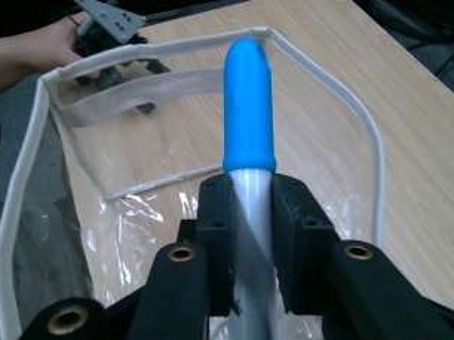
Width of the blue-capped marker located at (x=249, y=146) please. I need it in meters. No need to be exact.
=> It's about 0.02 meters across.
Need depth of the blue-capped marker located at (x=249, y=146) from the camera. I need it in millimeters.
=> Maybe 121 millimeters.
